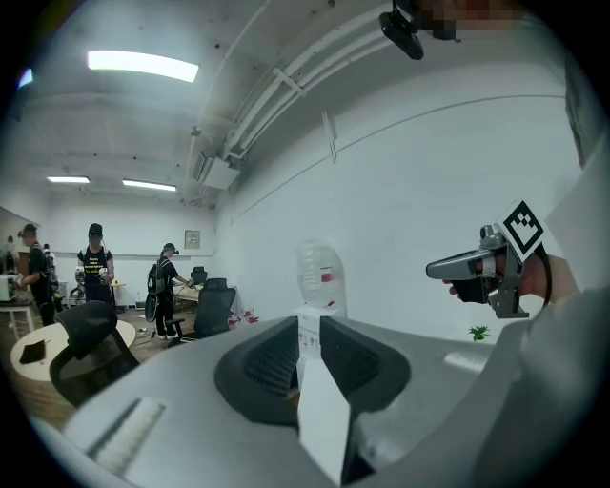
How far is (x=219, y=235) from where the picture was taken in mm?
3621

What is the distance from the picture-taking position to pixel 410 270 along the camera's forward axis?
753mm

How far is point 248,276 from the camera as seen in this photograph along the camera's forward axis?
2.254m

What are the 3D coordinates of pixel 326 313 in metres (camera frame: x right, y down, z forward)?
(0.132, 0.463, 0.933)

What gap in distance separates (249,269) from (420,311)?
2221mm

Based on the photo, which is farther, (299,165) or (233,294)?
(233,294)

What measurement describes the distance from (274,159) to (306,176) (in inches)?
31.47

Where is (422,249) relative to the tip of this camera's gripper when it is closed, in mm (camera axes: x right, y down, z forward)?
(665, -34, 599)

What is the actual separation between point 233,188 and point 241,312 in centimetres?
265.5

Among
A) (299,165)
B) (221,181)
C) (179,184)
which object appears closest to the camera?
(299,165)

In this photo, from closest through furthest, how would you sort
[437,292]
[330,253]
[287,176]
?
[437,292]
[330,253]
[287,176]

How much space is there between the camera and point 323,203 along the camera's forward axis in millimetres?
1222

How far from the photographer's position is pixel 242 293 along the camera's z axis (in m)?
2.430

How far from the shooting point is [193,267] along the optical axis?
361.8 centimetres

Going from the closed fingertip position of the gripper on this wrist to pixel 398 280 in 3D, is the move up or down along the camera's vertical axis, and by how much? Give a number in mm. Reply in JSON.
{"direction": "down", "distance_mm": 164}

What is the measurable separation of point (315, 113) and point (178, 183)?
140.05 inches

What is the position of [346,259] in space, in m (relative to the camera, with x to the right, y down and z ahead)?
(0.297, 0.105, 1.063)

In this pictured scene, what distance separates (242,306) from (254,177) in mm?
2320

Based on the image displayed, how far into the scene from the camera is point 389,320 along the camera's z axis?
2.676ft

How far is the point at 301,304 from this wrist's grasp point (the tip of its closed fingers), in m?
1.380

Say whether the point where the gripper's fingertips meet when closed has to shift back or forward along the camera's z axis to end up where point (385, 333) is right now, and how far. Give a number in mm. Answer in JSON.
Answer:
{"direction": "back", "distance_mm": 42}

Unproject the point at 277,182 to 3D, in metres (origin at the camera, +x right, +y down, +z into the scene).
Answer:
(-0.372, -0.807, 1.724)

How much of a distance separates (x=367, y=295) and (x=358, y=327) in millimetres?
984

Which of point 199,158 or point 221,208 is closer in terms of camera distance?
point 199,158

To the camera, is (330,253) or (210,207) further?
(210,207)

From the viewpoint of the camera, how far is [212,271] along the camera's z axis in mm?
3979

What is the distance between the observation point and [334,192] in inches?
45.23
